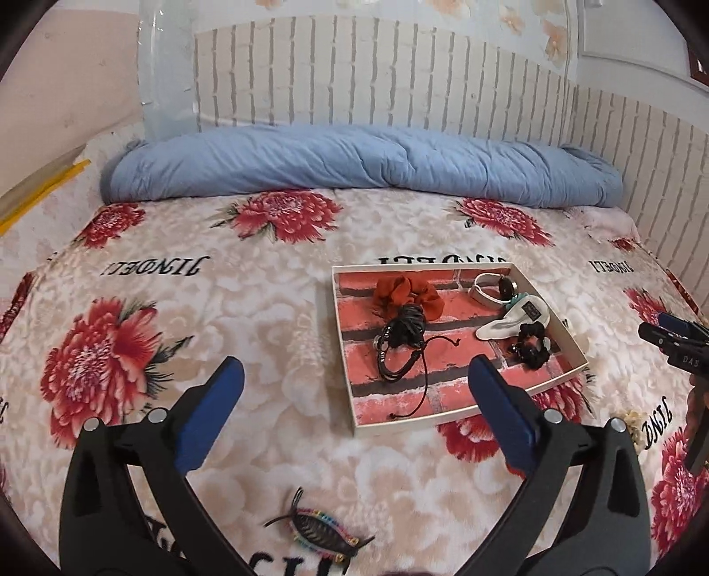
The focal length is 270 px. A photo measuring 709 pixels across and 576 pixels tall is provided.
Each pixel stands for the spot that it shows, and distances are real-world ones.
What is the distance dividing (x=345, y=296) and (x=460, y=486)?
0.289m

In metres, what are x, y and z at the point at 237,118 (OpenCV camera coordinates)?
(-0.482, -0.673, 0.910)

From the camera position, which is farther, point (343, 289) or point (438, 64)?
point (438, 64)

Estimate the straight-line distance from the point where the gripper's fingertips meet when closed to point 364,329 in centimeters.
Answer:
22.0

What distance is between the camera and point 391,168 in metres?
0.702

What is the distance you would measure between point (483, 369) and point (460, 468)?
194 mm

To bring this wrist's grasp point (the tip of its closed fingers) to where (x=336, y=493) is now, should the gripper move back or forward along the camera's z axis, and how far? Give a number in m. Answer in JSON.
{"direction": "forward", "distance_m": 0.061}

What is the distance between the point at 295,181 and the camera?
27.14 inches

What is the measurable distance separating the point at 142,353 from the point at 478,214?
0.789 metres

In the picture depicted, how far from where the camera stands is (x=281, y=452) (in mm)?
218

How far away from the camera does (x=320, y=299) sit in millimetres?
381

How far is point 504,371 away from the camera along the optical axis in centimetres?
29.9

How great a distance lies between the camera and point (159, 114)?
78.7 centimetres

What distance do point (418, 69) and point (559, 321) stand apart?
1060mm

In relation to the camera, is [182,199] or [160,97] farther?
[160,97]

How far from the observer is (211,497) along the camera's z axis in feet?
0.551

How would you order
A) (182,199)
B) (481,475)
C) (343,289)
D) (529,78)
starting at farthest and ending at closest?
(529,78), (182,199), (343,289), (481,475)

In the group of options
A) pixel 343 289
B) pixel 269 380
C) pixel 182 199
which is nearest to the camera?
pixel 269 380

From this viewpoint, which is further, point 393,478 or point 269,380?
point 269,380

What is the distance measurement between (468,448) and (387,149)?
0.724m

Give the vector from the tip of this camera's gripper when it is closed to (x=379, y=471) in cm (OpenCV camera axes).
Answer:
(2.3, 14.2, 8.1)

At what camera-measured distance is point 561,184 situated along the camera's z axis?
0.715 metres

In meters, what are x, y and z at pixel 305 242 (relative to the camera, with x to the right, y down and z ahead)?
(-0.093, -0.076, 0.509)

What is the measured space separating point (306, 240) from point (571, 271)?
0.601 meters

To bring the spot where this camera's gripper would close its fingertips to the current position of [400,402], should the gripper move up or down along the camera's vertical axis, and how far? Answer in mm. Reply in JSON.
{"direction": "down", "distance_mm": 93}

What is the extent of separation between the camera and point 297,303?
374 millimetres

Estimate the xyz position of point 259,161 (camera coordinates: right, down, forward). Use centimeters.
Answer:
(-25.5, -32.5, 65.7)
